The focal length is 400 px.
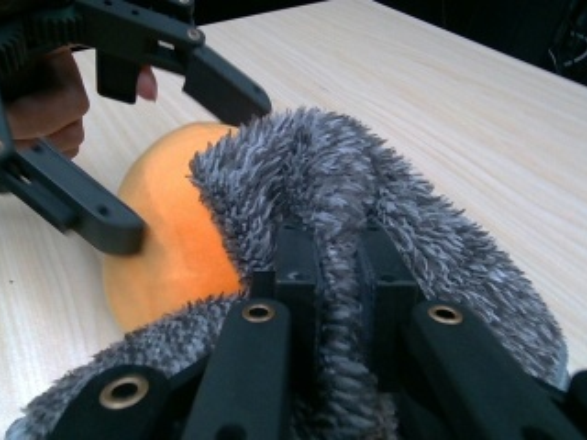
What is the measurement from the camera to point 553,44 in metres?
1.46

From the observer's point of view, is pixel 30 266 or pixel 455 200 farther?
pixel 455 200

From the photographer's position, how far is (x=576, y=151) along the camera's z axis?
0.36 metres

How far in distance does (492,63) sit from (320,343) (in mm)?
515

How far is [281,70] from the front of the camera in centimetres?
45.1

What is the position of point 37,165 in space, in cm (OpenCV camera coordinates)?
(-7.5, -1.6, 11.4)

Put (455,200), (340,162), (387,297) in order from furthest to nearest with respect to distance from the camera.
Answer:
1. (455,200)
2. (340,162)
3. (387,297)

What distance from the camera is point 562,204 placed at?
0.30 metres

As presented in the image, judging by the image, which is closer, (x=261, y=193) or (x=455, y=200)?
(x=261, y=193)

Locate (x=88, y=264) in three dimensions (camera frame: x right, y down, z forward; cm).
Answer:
(-12.7, 2.8, 24.5)

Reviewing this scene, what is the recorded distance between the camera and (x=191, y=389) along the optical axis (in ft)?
0.22

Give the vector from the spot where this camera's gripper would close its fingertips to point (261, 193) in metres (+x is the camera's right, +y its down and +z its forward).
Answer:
(-0.016, -0.014, 0.002)

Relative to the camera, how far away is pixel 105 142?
33.8cm

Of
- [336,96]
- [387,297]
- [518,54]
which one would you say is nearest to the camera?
[387,297]

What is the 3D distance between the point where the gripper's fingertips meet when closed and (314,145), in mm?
34

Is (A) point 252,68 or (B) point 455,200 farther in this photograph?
(A) point 252,68

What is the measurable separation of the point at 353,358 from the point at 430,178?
266 mm

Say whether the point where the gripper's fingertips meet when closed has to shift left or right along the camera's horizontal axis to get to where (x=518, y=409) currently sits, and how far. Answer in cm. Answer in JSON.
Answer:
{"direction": "right", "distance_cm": 2.1}

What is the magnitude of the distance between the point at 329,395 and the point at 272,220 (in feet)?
0.16

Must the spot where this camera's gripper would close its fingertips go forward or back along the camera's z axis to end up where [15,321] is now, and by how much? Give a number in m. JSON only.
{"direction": "forward", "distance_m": 0.103}

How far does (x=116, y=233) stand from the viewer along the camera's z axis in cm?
11.9

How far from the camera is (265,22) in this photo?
0.56 m

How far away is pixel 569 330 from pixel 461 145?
7.20 inches

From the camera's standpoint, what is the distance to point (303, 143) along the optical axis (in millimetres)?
130

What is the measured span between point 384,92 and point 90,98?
0.30m

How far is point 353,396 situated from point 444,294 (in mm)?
39

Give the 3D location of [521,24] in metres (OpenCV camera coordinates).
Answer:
(0.800, -0.686, 1.400)
